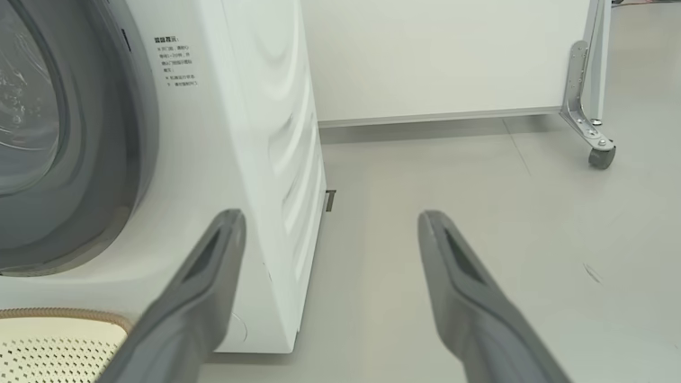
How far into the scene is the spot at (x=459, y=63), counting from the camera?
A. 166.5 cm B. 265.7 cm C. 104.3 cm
C
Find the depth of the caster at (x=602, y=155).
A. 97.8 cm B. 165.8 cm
A
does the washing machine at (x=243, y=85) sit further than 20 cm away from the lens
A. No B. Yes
B
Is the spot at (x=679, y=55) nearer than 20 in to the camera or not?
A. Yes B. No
B
